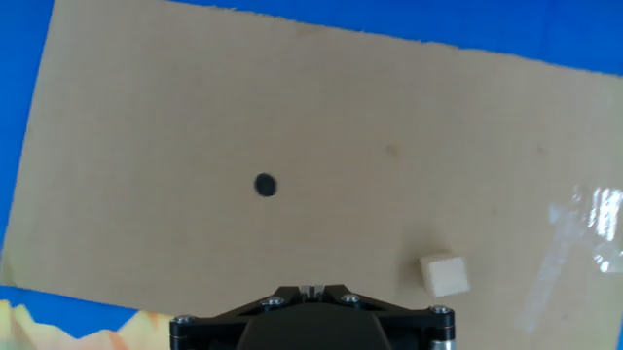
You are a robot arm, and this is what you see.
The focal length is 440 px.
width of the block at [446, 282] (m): 0.036
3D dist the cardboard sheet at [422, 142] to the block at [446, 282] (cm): 12.7
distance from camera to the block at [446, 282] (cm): 38.4
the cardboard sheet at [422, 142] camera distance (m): 0.405
